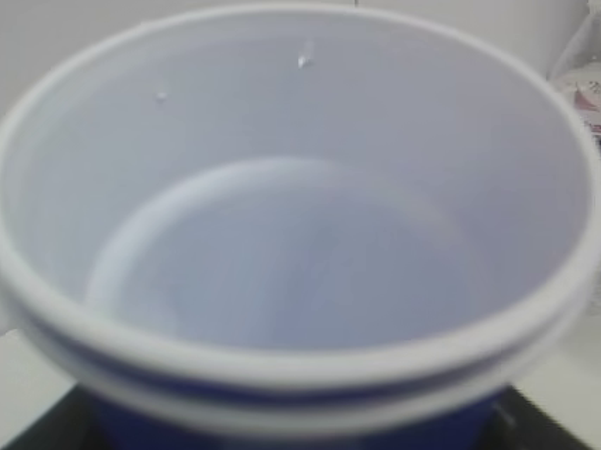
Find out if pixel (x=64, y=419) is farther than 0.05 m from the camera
yes

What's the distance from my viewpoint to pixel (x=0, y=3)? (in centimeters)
Pixel (x=0, y=3) sits about 43.4 cm away.

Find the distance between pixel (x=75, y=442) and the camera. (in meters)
I'd say 0.084 m.

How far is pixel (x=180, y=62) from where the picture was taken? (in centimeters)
Its depth is about 11.5 cm.

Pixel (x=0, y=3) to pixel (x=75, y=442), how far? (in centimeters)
That's roughly 42.1 cm.

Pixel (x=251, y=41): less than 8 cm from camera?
no

